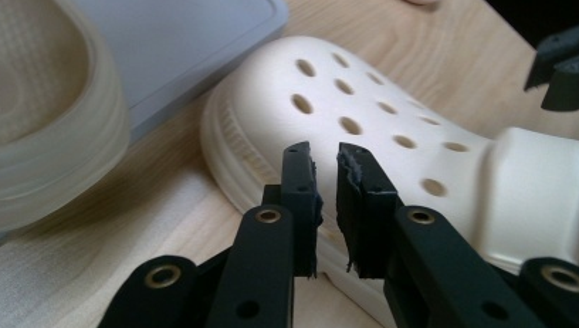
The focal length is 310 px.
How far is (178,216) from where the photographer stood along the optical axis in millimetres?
153

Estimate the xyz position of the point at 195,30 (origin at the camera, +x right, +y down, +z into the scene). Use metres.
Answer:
(-0.058, -0.082, 0.190)

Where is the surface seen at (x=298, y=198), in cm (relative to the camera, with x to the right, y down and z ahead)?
(0.2, 0.8, 7.4)

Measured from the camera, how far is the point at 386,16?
0.958ft

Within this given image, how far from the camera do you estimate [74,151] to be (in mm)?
99

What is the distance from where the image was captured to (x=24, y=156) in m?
0.087

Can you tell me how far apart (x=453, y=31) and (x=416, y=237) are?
34.2 cm

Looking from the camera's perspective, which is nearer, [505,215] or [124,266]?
[505,215]

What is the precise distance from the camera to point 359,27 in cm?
26.9

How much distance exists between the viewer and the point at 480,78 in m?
0.309

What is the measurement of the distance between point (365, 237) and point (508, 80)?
1.153 feet

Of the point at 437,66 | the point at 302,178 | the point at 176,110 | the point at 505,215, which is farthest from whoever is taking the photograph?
the point at 437,66

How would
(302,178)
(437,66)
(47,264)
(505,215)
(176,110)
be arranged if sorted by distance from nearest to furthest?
(302,178) < (505,215) < (47,264) < (176,110) < (437,66)

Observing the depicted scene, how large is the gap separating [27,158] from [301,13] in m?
0.217

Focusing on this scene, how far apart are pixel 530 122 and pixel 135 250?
0.370 metres

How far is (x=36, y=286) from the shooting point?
123 millimetres

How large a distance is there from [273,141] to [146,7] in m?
0.136

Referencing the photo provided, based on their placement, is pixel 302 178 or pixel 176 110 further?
pixel 176 110

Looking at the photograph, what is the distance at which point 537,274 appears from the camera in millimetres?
56

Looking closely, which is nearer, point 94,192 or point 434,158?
point 434,158

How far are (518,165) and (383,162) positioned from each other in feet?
0.162

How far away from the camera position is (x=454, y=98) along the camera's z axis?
278 mm

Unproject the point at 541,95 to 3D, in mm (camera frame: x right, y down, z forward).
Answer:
(287, -78, 344)
